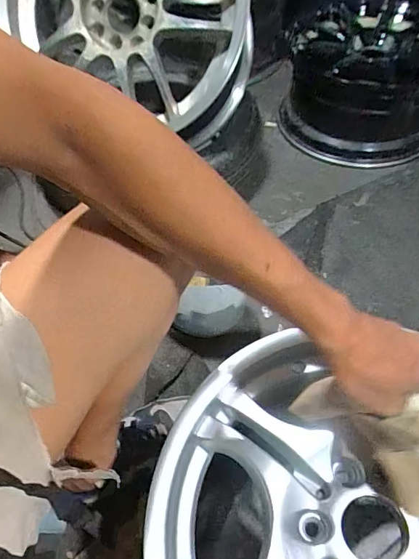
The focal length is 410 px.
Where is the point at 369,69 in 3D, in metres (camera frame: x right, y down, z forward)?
(0.333, -0.432, 0.895)

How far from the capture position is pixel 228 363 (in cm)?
49.8

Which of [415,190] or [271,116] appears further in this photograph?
[271,116]

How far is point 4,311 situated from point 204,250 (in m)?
0.17

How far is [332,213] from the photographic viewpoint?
0.99 m

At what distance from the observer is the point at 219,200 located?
0.934 feet

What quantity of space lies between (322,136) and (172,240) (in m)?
0.90

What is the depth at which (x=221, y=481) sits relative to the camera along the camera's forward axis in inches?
23.98

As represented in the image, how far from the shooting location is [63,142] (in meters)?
0.26

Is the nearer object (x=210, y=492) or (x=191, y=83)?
(x=210, y=492)

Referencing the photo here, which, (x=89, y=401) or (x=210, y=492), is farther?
(x=210, y=492)

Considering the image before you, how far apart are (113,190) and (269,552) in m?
0.37

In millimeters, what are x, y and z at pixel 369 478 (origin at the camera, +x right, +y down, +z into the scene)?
(172, 215, 426)

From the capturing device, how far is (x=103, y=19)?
0.91 m

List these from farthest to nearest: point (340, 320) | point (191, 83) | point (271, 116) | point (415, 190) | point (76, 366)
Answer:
point (271, 116), point (191, 83), point (415, 190), point (76, 366), point (340, 320)

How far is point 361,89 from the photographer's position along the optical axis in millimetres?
937

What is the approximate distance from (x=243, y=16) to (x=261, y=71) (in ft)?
1.84

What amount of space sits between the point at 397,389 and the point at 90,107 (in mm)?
301

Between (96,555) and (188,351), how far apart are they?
35.0 centimetres

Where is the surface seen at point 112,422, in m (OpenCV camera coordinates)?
(-0.119, 0.177, 0.495)

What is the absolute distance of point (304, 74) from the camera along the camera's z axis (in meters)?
1.15

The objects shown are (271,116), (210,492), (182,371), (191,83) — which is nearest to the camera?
(210,492)

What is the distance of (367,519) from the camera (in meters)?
0.57
